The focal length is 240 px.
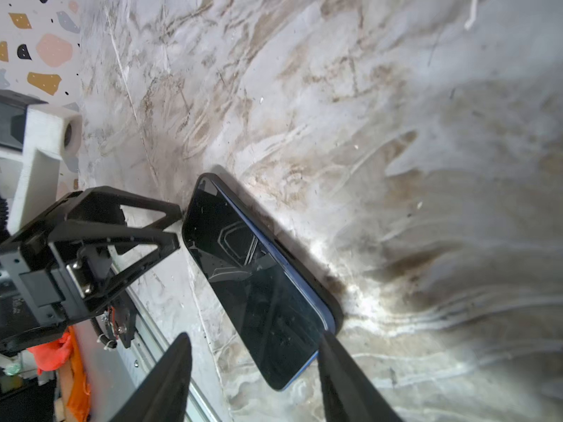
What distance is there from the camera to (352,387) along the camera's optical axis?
6.8 cm

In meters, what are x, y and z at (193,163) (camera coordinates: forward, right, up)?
(0.219, -0.085, 0.043)

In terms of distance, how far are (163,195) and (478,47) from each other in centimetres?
26.7

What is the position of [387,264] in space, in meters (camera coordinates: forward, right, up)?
(0.126, 0.052, -0.025)

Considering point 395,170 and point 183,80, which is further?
point 183,80

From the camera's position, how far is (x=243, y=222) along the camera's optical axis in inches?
6.51

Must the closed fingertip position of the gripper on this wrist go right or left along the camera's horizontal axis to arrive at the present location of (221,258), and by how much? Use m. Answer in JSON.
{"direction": "left", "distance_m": 0.037}

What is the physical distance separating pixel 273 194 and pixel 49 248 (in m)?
0.17

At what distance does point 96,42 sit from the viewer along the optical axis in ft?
1.19

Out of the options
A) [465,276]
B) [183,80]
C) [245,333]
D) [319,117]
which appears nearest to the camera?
[465,276]

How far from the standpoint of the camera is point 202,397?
0.24 m

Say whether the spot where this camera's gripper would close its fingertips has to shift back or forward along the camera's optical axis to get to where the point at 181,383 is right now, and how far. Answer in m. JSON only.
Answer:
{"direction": "back", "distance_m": 0.017}

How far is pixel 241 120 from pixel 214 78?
50 mm

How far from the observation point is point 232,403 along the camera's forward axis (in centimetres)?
20.6

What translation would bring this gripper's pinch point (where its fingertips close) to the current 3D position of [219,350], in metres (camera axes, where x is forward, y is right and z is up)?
(0.119, -0.046, -0.070)

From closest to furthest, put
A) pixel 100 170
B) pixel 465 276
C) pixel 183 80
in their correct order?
pixel 465 276, pixel 183 80, pixel 100 170

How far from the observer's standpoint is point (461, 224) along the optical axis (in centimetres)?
10.9

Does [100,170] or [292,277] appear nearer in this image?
[292,277]

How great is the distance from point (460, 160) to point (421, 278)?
5.1 cm

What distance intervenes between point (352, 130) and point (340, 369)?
0.344ft

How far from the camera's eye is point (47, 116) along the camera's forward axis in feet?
0.45

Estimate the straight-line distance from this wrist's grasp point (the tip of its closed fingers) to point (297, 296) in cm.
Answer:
5.0

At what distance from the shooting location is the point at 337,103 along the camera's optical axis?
0.14 metres

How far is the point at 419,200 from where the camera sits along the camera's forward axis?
11.7 cm

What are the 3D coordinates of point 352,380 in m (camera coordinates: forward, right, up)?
(0.071, 0.020, -0.046)

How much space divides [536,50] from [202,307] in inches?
10.04

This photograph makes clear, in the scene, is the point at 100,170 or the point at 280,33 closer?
the point at 280,33
